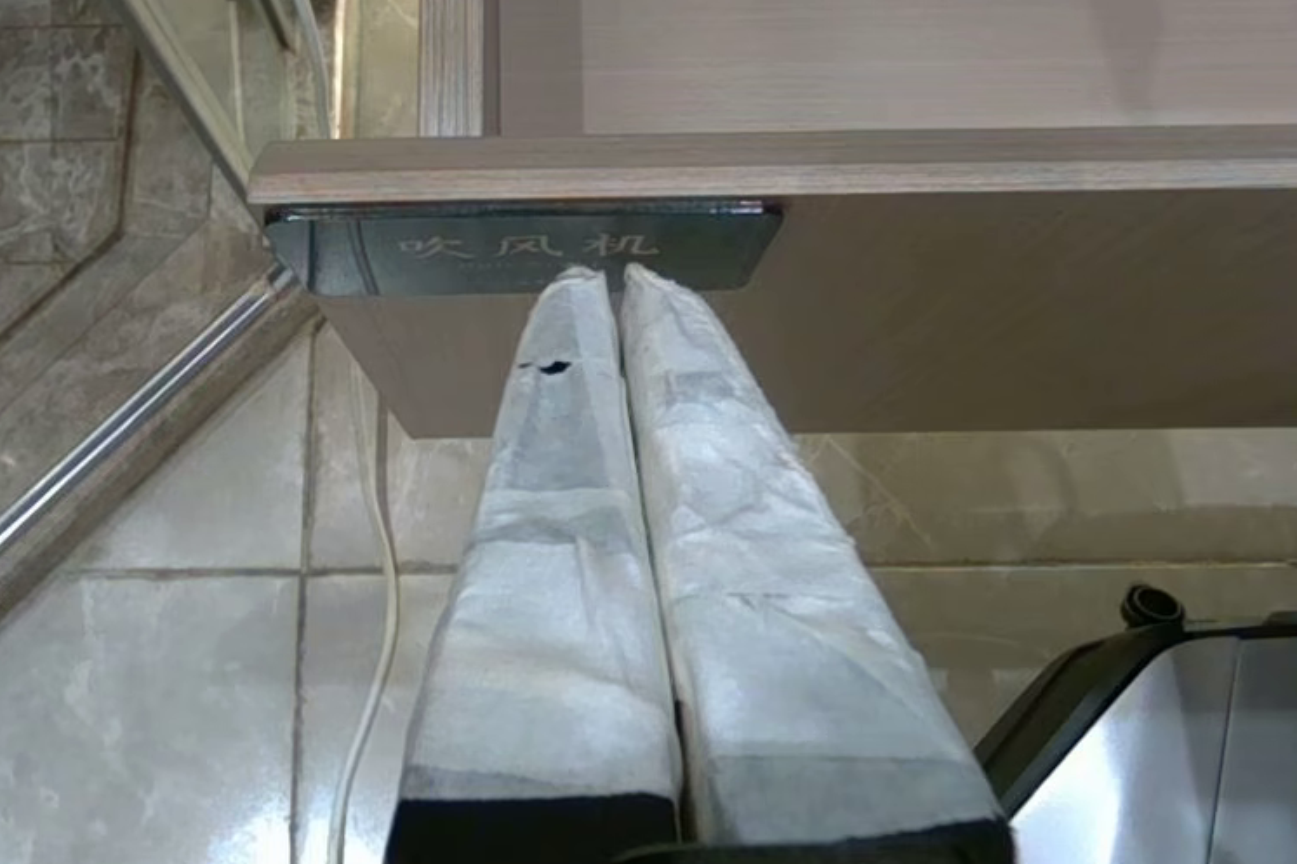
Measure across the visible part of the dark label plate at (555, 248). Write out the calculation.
Physical size ~ 9.9 cm
Endpoints: (277, 252), (766, 245)
Size in pixels = sqrt((766 - 277)**2 + (252 - 245)**2) = 489 px
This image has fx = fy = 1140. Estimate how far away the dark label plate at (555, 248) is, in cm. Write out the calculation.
Depth = focal length * physical size / size in pixels = 1140 * 9.9 / 489 = 23.1 cm
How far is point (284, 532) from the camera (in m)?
0.633
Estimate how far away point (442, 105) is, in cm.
29.1
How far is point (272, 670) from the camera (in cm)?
61.3
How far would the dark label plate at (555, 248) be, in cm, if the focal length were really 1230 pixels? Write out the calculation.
Depth = focal length * physical size / size in pixels = 1230 * 9.9 / 489 = 24.9 cm
